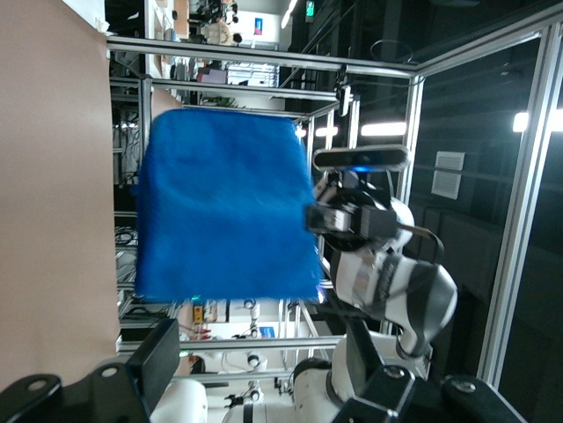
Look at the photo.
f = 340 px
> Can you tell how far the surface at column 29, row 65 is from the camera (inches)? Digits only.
28.4
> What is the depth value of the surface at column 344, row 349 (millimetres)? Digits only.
646
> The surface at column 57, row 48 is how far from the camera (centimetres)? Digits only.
82.8
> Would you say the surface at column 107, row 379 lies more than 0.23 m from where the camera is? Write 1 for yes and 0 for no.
0
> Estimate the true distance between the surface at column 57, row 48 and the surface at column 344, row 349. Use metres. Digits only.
0.959
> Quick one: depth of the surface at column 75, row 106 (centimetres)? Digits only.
92.2
